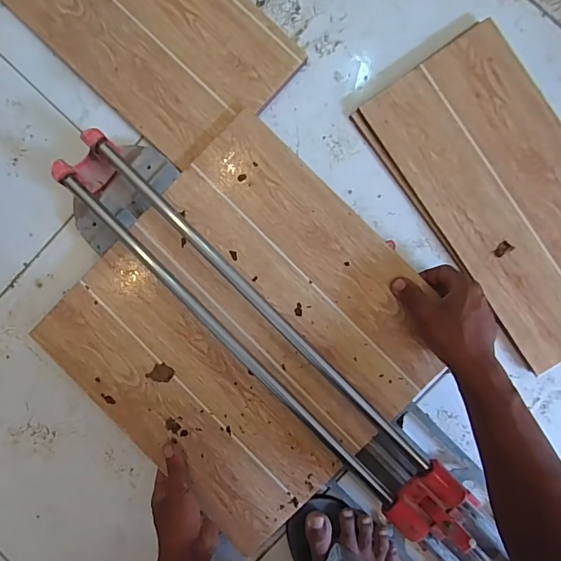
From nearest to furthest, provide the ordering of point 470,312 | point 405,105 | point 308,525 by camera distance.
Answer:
1. point 470,312
2. point 308,525
3. point 405,105

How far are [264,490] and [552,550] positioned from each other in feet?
0.97

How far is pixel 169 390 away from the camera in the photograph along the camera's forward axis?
0.52 m

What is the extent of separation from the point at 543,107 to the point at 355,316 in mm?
337

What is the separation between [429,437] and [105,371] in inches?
16.68

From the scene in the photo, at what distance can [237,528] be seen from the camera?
0.51 metres

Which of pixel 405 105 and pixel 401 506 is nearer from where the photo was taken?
pixel 401 506

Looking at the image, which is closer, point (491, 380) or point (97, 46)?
point (491, 380)

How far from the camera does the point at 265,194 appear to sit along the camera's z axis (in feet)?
1.80

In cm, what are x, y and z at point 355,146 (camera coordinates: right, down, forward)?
(9.1, -16.4, 58.5)

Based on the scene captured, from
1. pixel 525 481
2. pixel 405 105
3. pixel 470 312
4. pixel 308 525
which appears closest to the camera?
pixel 525 481

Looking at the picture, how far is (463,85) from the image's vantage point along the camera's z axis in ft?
1.89

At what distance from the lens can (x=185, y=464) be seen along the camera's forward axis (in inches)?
20.01

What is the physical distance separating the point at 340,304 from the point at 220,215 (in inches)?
7.25

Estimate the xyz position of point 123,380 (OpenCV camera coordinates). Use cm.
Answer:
(-20.2, 12.9, 52.5)

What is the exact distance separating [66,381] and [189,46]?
0.46m

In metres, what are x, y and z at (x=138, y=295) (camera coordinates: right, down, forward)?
(-0.180, 0.021, 0.530)

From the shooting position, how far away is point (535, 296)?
0.56m

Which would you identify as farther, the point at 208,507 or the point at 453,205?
the point at 453,205

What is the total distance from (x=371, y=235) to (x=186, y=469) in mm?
368

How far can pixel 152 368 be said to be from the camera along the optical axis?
0.53 meters

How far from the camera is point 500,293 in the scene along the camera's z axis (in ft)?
1.82

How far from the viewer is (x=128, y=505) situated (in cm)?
53.6
